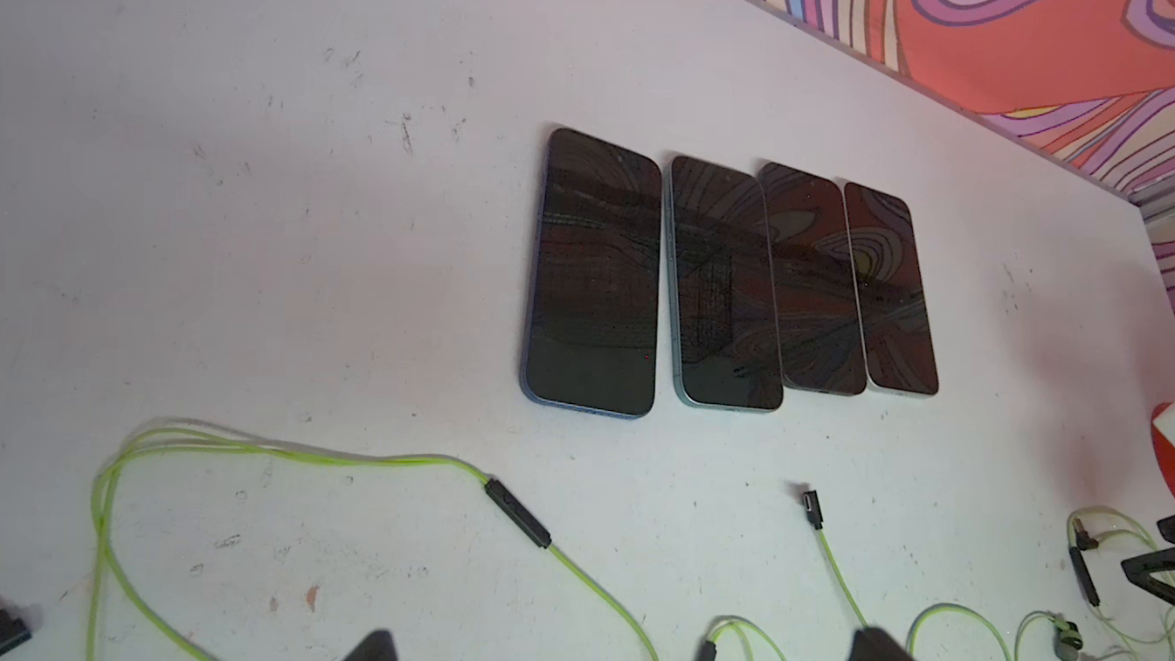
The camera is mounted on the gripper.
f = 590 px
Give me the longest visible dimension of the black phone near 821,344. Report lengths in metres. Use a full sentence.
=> Physically, the black phone near 821,344 is about 0.149 metres in length.
